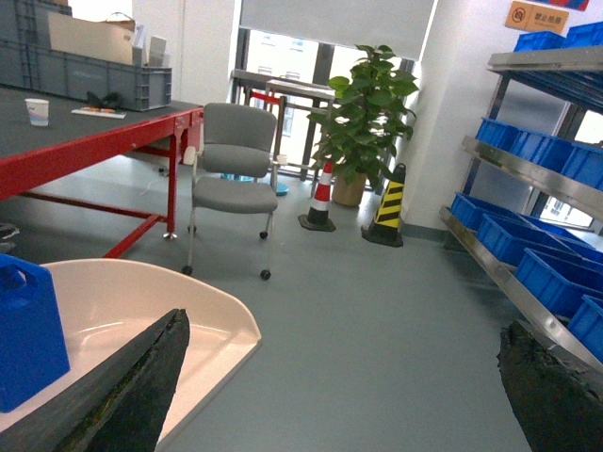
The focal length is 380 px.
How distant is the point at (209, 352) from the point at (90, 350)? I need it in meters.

0.091 meters

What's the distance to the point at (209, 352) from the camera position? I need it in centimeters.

29.6 centimeters

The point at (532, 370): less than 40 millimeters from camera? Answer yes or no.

No

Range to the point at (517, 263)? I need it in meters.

2.152 meters

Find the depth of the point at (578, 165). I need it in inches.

68.0 inches

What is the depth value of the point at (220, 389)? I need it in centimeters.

28.0 centimeters

